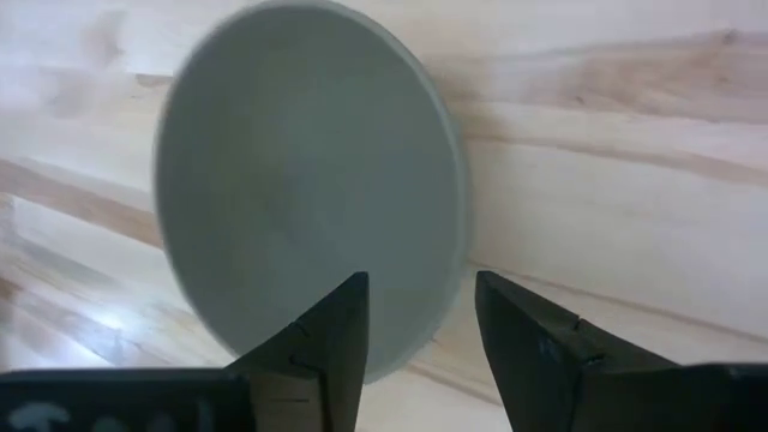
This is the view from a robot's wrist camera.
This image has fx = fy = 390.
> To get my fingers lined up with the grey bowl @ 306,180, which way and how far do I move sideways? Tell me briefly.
2 inches left or so.
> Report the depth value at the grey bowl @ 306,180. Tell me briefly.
8 inches.
